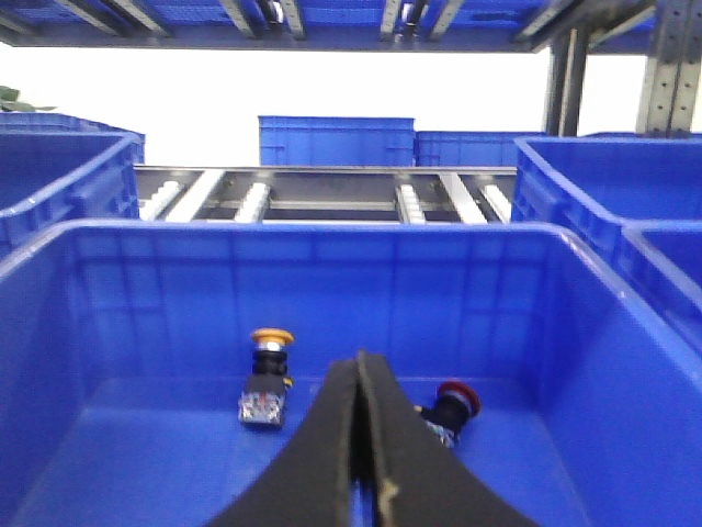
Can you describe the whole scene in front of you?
I'm looking into a blue plastic bin that holds two small black parts, one with an orange-yellow cap and one with a dark red cap. My dark gripper reaches in from the bottom of the view. More blue bins and a metal frame stand around and behind it.
what's the real distance the red-capped button at 457,399 to the surface at 77,177
Use millimetres.
412 mm
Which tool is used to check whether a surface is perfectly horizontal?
A spirit level
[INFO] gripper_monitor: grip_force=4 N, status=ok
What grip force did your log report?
4 N
Give me the range from the camera to the red-capped button at 457,399. Use millimetres.
421 mm
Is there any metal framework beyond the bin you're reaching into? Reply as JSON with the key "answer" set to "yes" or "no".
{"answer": "yes"}
